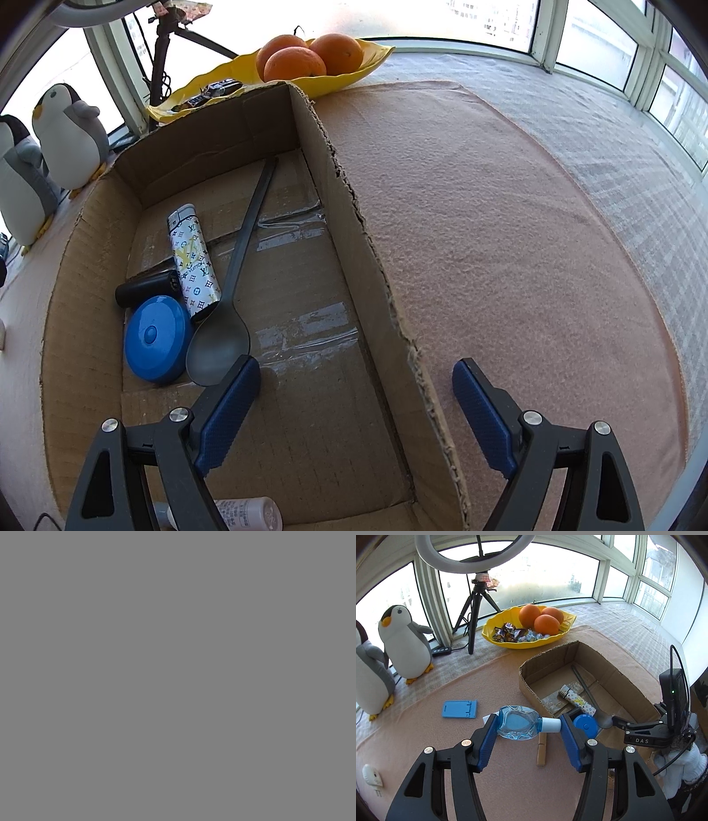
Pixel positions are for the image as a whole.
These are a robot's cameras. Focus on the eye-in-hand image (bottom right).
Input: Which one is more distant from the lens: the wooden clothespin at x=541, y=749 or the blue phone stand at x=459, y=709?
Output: blue phone stand
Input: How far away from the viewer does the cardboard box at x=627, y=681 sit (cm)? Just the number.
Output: 21.6
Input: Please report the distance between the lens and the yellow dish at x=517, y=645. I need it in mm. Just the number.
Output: 288
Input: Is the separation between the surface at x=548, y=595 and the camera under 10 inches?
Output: no
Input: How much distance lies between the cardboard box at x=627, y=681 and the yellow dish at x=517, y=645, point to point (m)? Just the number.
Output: 0.243
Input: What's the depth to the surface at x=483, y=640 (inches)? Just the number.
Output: 15.0
